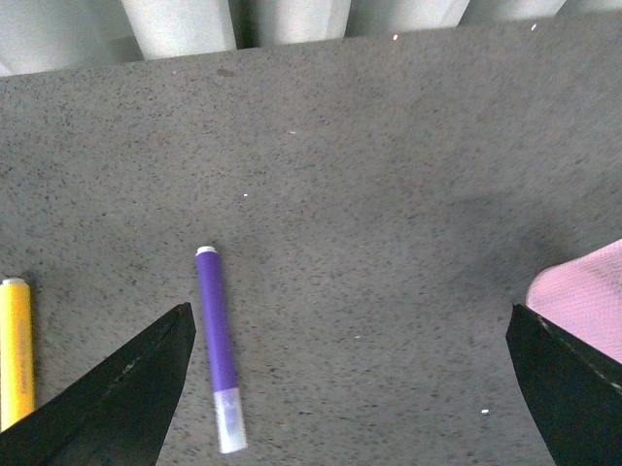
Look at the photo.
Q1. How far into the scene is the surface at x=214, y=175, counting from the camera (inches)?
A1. Maybe 12.0 inches.

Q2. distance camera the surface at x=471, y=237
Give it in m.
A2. Its depth is about 0.305 metres.

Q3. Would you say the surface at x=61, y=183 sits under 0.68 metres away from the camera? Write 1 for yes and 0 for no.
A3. 1

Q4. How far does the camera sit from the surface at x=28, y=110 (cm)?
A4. 31.3 centimetres.

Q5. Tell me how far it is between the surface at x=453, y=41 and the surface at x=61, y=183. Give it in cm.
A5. I'd say 38.4 centimetres.

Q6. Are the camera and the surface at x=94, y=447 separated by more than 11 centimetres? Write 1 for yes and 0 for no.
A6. 0

